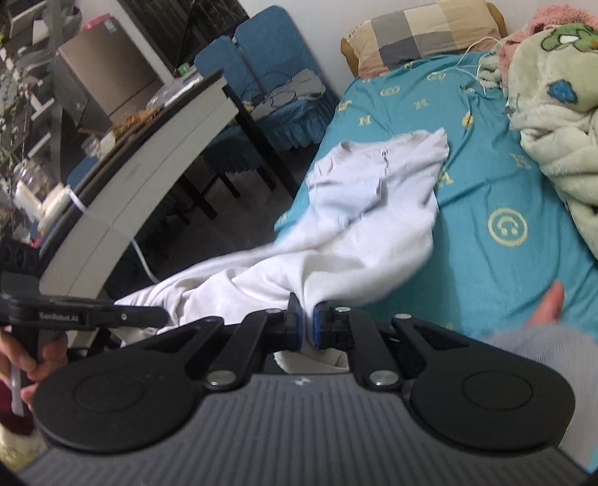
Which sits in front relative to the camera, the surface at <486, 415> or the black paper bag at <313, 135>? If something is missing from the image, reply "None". None
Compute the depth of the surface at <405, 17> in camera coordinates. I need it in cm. 88.7
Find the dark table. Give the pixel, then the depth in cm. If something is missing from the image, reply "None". <142, 150>, 67.6 centimetres
